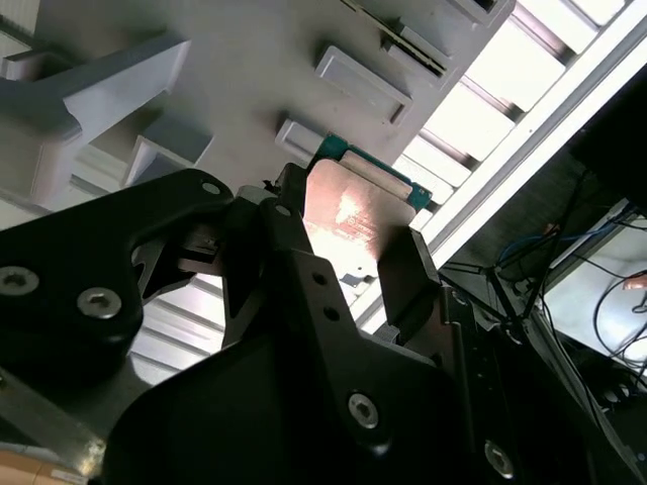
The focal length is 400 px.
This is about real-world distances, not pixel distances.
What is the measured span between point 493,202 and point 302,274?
9.39 inches

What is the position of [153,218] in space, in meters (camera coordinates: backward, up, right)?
(-0.087, 0.005, -0.037)

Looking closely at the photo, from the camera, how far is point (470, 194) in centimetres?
28.2

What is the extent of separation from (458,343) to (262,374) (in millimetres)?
48

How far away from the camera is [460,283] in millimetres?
1291

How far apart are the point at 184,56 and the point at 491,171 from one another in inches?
8.15

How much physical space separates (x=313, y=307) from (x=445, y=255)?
253 mm

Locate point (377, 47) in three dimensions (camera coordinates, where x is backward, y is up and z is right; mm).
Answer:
(-223, 108, 31)

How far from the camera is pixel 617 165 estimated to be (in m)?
0.98

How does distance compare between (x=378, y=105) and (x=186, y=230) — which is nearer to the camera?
(x=186, y=230)

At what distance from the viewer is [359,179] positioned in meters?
0.14

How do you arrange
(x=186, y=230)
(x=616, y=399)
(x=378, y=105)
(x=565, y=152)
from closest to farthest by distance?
(x=186, y=230) < (x=378, y=105) < (x=565, y=152) < (x=616, y=399)

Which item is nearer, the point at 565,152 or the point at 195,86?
the point at 195,86

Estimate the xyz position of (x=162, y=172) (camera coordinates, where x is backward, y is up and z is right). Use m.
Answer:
(-0.257, 0.044, -0.103)

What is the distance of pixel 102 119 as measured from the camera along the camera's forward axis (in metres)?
0.16

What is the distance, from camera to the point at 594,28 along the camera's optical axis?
0.727 ft

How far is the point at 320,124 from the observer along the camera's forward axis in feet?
0.81

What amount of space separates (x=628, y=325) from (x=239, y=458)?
65.26 inches

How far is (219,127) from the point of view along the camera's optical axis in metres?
0.25

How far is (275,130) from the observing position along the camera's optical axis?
9.91 inches

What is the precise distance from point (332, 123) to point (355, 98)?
0.02m

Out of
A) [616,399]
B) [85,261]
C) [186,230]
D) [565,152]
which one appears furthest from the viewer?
[616,399]

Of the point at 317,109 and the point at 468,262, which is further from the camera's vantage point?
the point at 468,262
